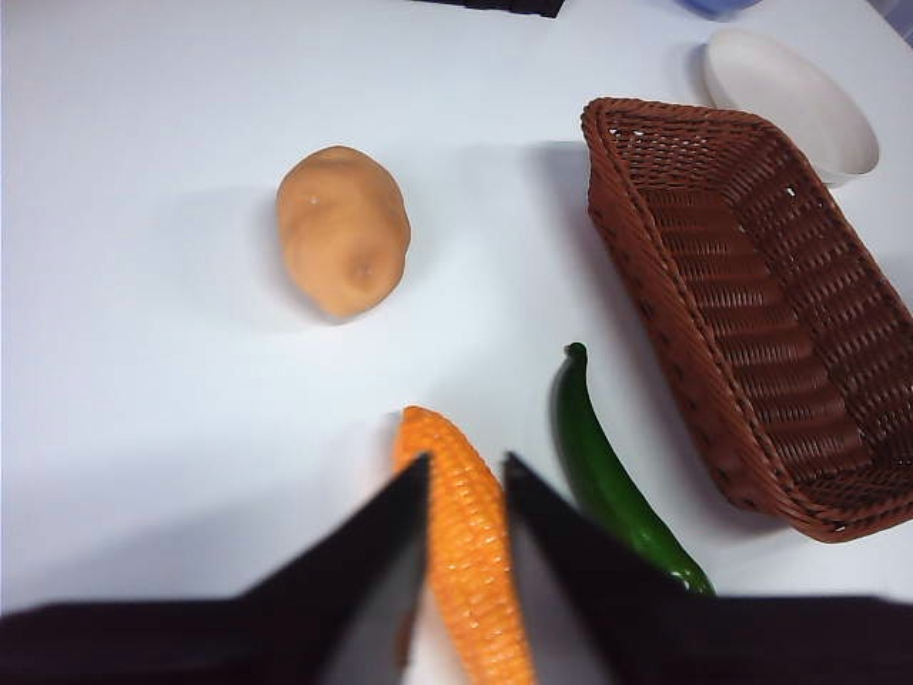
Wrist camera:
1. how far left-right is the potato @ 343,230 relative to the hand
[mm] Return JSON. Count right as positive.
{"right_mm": -57}
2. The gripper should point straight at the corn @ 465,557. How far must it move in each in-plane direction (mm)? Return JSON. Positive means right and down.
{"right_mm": -1, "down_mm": 91}
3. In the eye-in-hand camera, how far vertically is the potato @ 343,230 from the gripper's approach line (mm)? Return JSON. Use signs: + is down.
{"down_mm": -16}
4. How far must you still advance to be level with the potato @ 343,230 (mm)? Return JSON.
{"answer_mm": 183}
